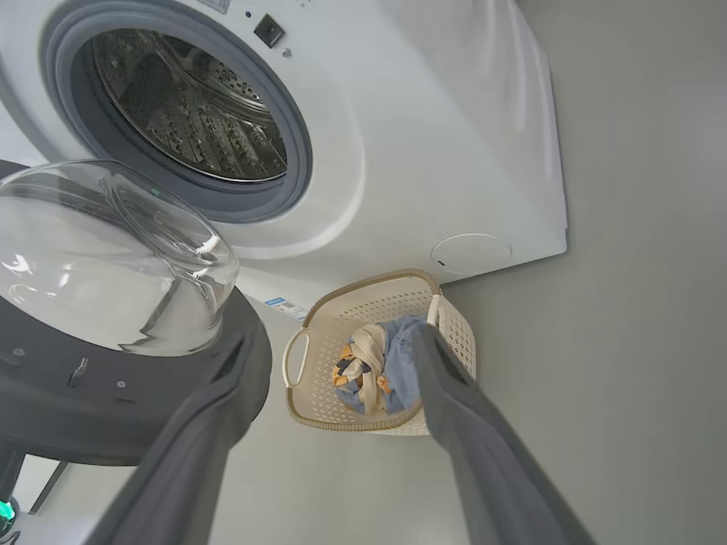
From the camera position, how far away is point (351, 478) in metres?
0.606

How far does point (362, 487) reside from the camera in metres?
0.585

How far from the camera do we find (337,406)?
0.650 meters

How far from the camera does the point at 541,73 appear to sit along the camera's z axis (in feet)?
2.176

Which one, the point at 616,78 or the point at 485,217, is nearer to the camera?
the point at 485,217

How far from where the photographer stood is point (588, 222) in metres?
0.547

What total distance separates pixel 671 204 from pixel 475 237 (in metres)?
0.232

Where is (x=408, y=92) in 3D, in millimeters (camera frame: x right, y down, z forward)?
(39, -159, 336)

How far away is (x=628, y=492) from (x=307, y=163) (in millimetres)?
480

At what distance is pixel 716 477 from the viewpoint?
345 mm

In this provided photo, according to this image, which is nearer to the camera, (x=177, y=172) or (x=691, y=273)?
(x=691, y=273)

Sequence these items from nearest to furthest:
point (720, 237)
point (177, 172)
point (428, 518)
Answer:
point (720, 237) < point (428, 518) < point (177, 172)

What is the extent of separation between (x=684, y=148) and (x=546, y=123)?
7.00 inches

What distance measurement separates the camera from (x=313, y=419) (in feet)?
1.848

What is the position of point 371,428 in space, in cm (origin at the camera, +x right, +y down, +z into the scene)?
(0.9, 19.2, 46.7)

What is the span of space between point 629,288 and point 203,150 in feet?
2.062

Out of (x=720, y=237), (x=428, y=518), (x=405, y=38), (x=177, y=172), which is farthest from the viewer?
(x=177, y=172)

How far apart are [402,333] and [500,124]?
11.31 inches

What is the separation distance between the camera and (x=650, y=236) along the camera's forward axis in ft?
1.585

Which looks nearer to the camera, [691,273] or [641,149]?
[691,273]

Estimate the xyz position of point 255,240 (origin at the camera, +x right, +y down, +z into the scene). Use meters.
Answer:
(-0.183, -0.055, 0.625)

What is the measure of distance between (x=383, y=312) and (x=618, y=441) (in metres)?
0.352

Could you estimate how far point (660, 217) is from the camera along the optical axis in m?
0.486
